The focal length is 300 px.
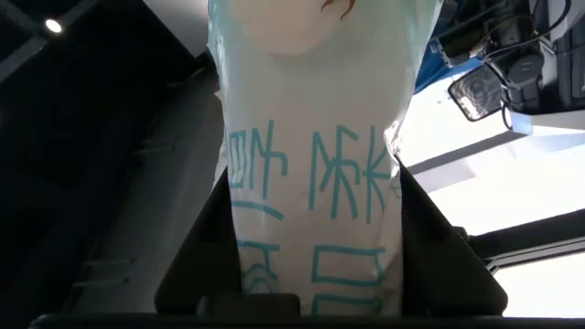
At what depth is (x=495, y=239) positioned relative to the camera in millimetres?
295

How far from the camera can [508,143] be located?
1.540m

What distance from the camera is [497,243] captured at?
29.2cm

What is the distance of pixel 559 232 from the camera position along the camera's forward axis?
27.0 centimetres

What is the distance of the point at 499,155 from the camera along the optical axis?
1.598 metres

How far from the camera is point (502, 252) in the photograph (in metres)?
0.287
